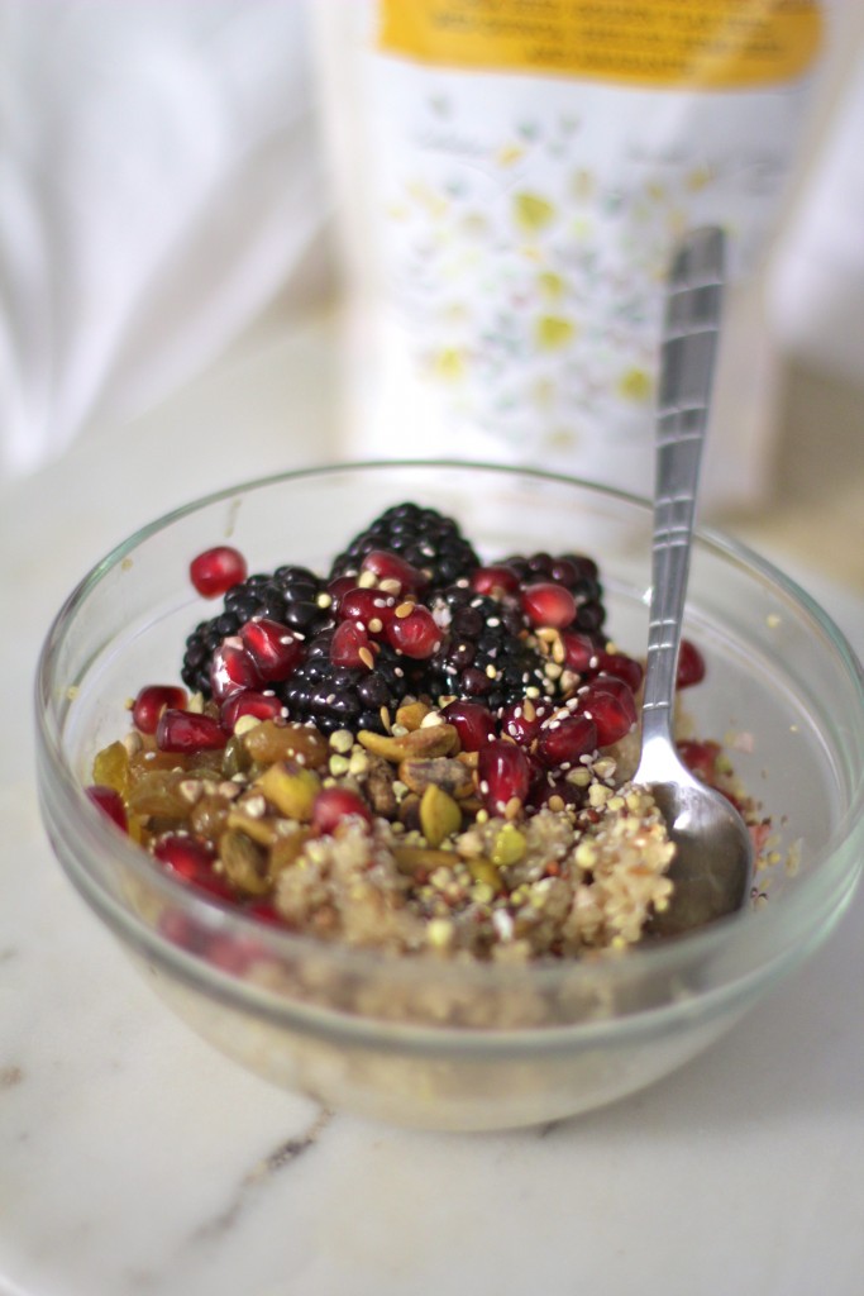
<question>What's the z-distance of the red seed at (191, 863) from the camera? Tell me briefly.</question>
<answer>About 309 mm.</answer>
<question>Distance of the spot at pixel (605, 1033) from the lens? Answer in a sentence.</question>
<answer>It's roughly 289 mm from the lens.</answer>
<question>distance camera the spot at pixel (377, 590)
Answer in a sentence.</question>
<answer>It's about 345 mm away.</answer>
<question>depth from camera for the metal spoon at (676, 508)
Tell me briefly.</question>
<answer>364 mm from the camera.</answer>
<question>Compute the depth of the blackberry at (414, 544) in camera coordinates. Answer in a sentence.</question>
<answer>The camera is 362 mm from the blackberry at (414, 544).</answer>
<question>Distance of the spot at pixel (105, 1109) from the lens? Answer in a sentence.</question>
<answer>Its depth is about 331 mm.</answer>
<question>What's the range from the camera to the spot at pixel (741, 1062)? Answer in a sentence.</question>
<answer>Its depth is about 341 mm.</answer>
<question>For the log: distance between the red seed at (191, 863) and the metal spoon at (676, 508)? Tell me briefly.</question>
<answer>Best guess: 114 mm.</answer>
